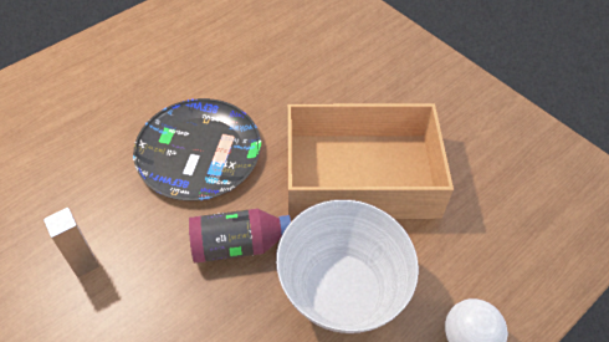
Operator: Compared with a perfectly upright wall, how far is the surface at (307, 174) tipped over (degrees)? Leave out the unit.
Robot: 90
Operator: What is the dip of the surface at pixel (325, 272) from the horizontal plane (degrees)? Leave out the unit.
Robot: 0
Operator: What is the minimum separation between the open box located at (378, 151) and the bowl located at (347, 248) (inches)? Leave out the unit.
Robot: 1
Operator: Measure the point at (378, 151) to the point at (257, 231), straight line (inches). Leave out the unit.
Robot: 9
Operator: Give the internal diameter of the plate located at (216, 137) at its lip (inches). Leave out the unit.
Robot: 7
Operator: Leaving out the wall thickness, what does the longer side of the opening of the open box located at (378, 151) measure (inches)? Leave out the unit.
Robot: 8
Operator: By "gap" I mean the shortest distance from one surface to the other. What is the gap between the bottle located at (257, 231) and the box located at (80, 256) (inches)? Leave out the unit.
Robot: 5
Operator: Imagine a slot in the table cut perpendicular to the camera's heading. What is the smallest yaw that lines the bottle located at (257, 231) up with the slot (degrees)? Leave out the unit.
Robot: 10
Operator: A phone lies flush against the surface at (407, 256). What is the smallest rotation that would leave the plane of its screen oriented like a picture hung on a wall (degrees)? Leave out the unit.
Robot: 17
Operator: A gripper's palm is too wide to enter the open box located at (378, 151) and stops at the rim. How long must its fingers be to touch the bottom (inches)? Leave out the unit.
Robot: 3
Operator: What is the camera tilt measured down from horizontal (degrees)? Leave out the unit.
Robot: 55
